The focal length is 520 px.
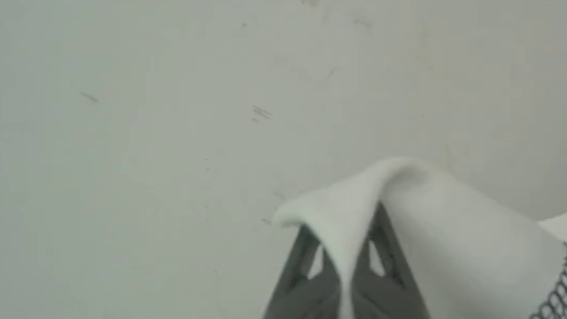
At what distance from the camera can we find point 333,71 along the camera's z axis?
424 millimetres

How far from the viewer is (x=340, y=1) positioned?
0.431 meters

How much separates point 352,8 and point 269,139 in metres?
0.133

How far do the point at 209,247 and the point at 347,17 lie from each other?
0.718 ft

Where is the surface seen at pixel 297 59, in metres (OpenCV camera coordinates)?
(0.012, -0.083, 0.426)

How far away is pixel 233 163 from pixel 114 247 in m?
0.109

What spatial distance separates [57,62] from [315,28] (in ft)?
0.665

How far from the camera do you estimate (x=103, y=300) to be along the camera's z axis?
42.6cm

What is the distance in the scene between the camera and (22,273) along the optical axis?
42.0cm

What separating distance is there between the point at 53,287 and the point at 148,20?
0.218 metres

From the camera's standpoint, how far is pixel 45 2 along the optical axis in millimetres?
421

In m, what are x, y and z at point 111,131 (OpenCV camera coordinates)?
(-0.132, -0.023, 0.424)

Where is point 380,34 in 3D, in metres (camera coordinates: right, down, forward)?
(0.083, -0.107, 0.429)

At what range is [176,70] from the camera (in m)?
0.427

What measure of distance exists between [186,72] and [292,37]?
9.0cm

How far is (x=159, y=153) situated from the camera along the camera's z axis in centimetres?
42.0

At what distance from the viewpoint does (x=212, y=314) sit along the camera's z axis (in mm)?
432

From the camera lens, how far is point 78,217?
0.419 metres
